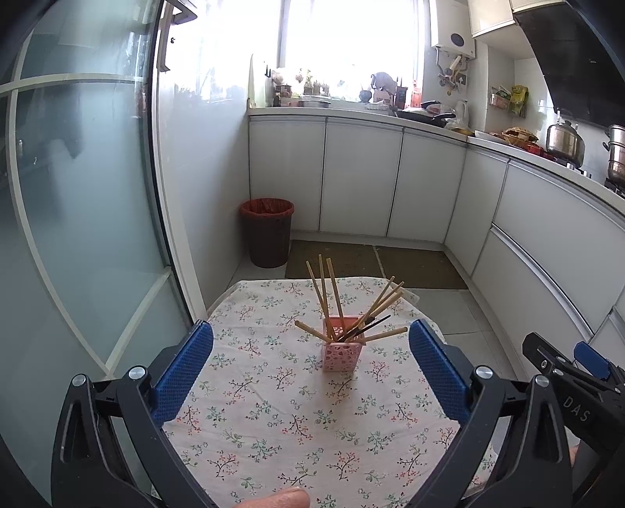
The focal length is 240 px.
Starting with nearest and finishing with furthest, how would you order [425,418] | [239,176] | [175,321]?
[425,418] < [175,321] < [239,176]

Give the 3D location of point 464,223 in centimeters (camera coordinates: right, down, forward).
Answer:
(84.6, -18.0, 114.3)

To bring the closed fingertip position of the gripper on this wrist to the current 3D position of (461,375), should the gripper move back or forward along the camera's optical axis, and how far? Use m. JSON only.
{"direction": "back", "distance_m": 0.065}

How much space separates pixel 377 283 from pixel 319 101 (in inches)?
49.51

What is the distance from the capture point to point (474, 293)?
1.06 m

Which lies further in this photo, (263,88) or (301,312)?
(263,88)

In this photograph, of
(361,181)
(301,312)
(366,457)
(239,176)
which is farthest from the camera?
(361,181)

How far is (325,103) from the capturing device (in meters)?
1.35

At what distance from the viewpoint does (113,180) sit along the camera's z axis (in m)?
0.25

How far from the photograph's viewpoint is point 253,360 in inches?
18.60

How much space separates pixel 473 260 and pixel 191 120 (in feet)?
4.44

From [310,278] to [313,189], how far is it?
1.565ft

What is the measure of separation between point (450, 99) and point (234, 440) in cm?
216.3

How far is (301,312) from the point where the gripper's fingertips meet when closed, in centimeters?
48.6

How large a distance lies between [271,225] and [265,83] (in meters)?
0.93

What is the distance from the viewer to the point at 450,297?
1.07 meters

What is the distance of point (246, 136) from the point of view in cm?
109.6

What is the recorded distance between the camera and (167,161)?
1.191 feet

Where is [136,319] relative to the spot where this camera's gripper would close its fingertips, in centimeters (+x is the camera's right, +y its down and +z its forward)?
(-29.4, 7.1, 18.5)

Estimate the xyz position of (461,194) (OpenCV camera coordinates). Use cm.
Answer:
(85.7, -35.3, 116.7)

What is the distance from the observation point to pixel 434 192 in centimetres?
121.8

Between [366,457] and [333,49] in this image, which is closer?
[366,457]

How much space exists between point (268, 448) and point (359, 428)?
167 millimetres

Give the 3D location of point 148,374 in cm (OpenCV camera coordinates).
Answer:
(-5.9, 4.3, 6.4)

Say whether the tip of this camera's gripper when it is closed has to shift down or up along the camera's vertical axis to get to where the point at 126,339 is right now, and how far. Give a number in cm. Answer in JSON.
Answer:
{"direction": "down", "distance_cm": 9.6}

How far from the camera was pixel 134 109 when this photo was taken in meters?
0.25
